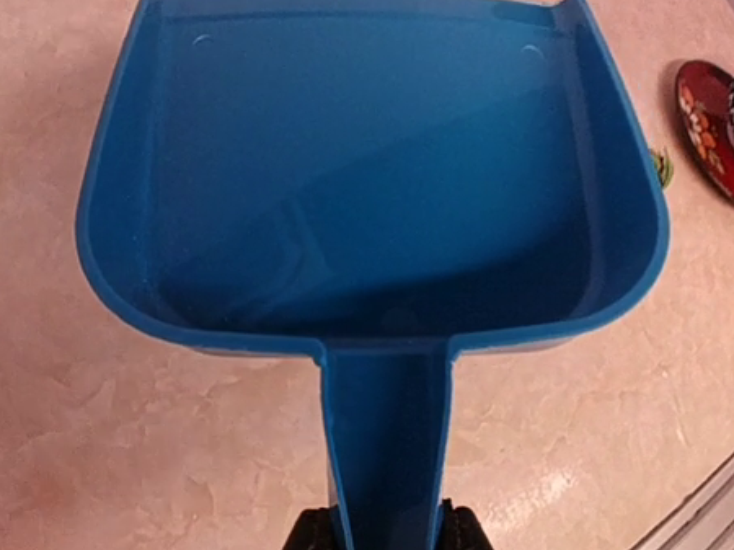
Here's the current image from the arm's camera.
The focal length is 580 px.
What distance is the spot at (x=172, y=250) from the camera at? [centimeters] roughly 11.7cm
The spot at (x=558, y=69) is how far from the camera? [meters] roughly 0.135m
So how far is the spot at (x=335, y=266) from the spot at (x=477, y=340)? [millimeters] roughly 41mm
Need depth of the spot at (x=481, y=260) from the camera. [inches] roughly 4.7in
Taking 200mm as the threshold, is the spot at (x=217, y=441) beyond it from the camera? yes
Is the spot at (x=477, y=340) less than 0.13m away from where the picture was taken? yes
